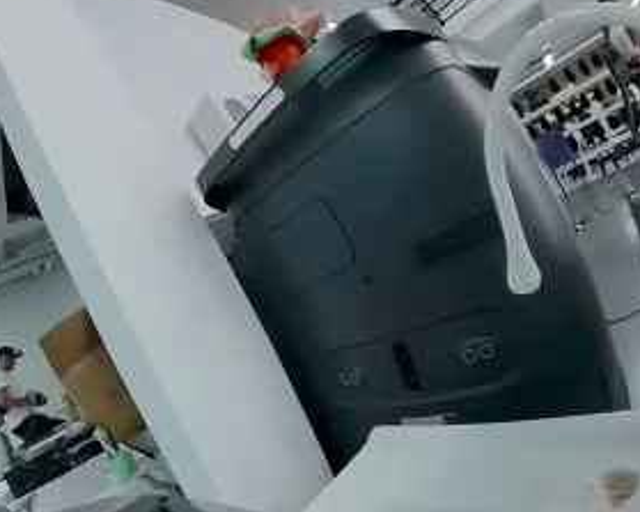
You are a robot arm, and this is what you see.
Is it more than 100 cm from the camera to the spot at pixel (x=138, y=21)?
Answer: yes
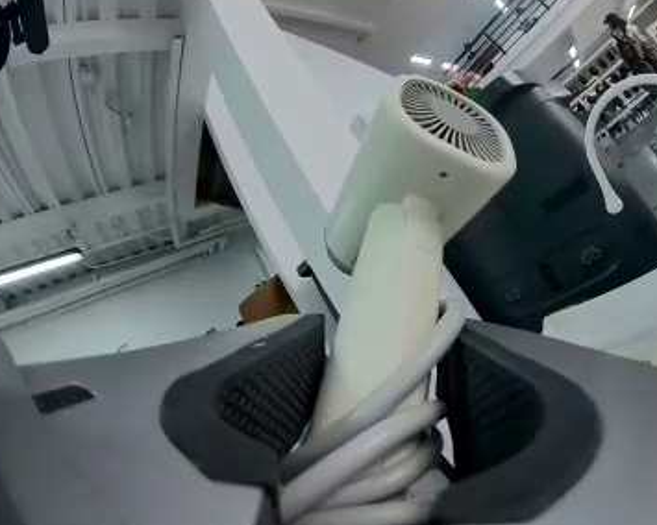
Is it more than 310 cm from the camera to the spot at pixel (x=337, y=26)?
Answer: yes
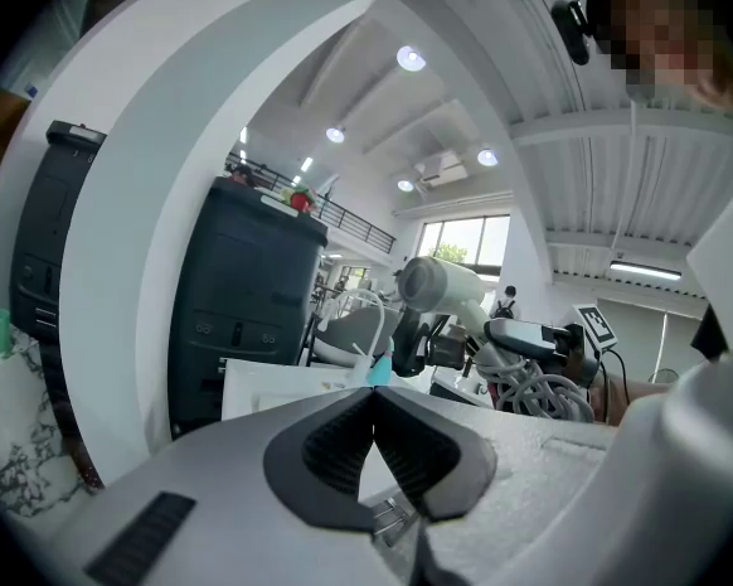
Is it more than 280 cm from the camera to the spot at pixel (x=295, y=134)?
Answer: yes
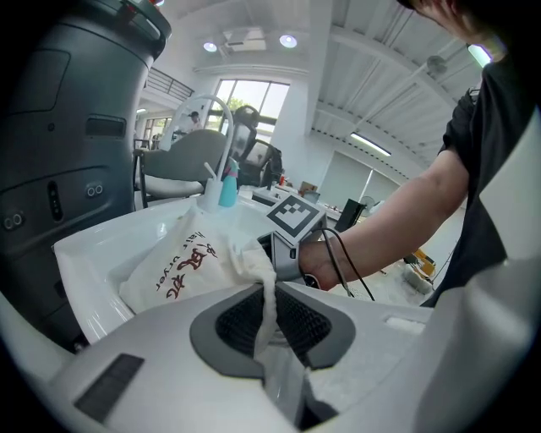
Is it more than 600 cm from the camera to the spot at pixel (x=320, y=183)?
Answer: no
